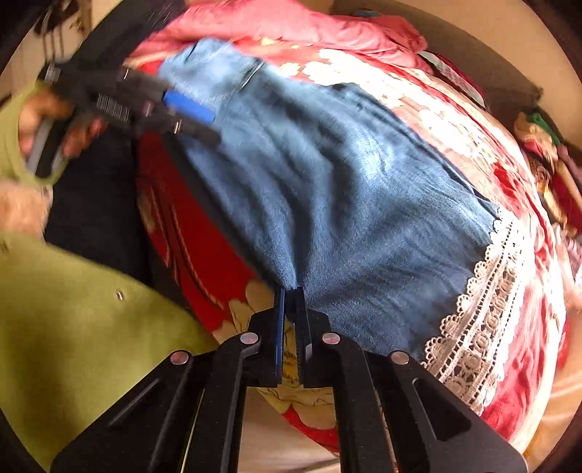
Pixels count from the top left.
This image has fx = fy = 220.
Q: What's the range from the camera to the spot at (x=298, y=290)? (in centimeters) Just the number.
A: 11.2
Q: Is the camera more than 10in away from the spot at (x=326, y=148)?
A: Nope
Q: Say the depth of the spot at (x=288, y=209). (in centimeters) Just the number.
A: 13.6
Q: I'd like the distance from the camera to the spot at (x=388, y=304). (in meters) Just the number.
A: 0.110
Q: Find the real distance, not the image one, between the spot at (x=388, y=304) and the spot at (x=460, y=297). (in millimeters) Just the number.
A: 54
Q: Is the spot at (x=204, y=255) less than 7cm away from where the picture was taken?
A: Nope
